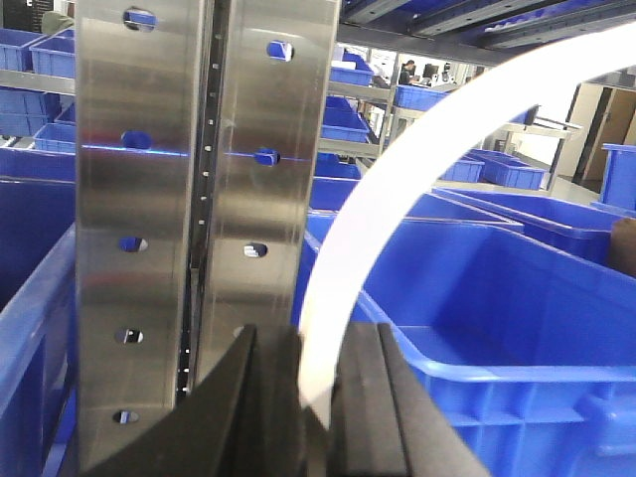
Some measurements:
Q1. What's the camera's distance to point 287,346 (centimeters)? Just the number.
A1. 10.3

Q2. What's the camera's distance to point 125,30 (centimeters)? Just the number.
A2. 21.4

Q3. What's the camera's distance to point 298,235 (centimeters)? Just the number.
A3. 25.9

